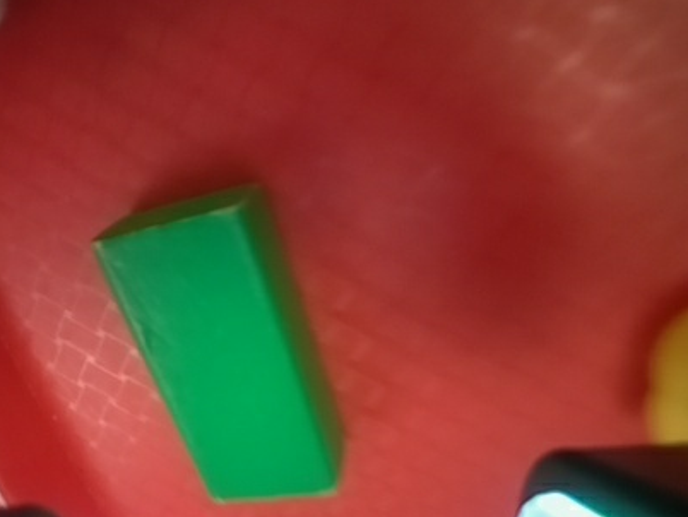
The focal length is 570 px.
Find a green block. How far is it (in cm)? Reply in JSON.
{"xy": [226, 343], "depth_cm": 10.1}
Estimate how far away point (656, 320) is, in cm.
10.0
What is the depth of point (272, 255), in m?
0.10
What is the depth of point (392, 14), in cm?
8.4
